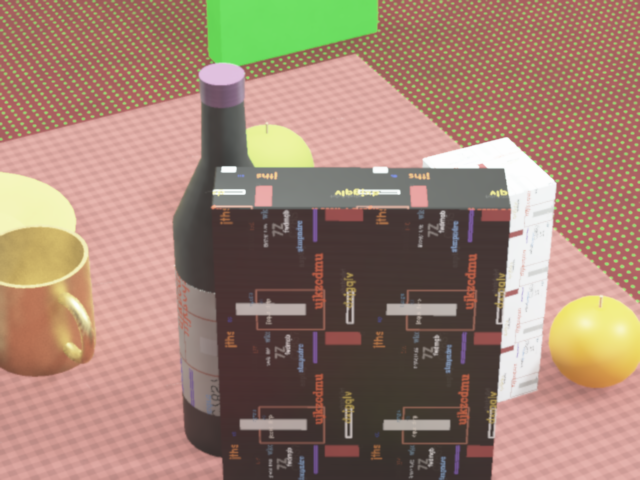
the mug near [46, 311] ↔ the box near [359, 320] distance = 0.3 meters.
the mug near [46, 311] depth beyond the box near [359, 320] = 0.2 meters.
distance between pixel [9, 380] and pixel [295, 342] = 0.3 meters.
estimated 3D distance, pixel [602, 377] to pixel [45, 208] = 0.5 meters.
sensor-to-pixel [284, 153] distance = 1.5 meters.
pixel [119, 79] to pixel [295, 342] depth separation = 2.2 meters.
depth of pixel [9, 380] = 1.4 meters.
